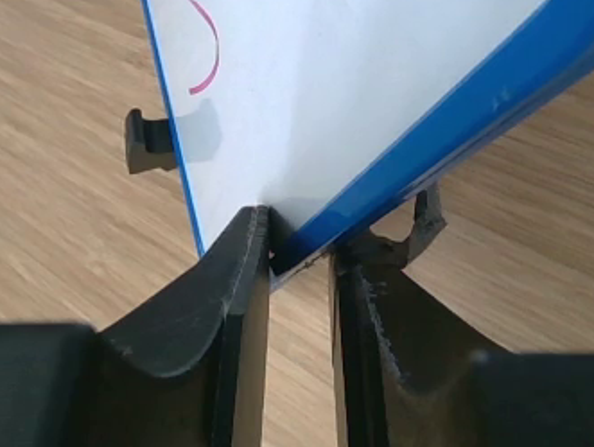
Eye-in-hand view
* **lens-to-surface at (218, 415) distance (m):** 0.07
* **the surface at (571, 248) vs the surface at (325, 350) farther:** surface at (325, 350)
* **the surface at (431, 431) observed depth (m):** 0.04
